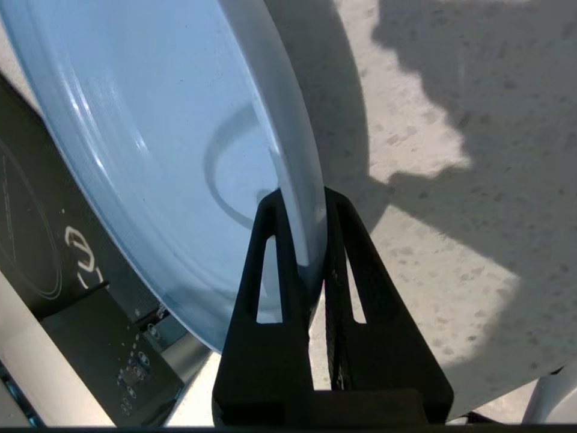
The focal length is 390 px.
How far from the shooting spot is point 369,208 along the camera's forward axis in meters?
0.14

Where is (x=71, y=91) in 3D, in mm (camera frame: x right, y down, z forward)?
(-113, -65, 198)

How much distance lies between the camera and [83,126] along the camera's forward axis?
8.04 inches

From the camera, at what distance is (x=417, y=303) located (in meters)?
0.15

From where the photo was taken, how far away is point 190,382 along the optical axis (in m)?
0.29

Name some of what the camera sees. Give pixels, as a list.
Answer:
- plate (157, 139)

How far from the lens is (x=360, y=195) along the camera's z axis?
143 mm

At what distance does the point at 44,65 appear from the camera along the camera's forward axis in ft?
0.63

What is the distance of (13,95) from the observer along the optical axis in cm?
29.7

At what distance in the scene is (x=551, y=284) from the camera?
0.12 metres
